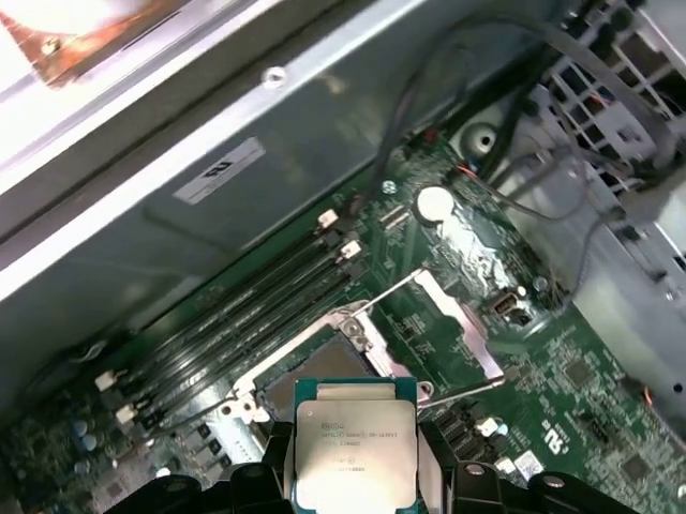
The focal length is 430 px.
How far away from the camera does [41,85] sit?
0.867 ft

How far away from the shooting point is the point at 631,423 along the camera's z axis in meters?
0.23

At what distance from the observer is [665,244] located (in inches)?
6.24

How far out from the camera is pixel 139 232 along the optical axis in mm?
133

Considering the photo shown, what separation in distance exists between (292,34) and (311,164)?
0.300 ft

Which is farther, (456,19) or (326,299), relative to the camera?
(326,299)

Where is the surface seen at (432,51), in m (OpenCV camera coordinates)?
(0.030, -0.072, 0.144)

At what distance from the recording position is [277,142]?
0.14 m

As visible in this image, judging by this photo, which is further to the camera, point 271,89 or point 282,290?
point 282,290

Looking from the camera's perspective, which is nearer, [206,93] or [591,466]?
[206,93]

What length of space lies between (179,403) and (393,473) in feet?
0.45

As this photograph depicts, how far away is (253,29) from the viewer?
0.300ft

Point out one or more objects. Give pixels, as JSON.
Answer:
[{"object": "cpu cover", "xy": [459, 318]}]

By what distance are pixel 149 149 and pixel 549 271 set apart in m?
0.23

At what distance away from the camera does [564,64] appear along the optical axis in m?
0.22

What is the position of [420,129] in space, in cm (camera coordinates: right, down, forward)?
(4.3, -7.5, 23.7)

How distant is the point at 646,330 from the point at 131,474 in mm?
305

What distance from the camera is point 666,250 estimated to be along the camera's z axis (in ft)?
0.53
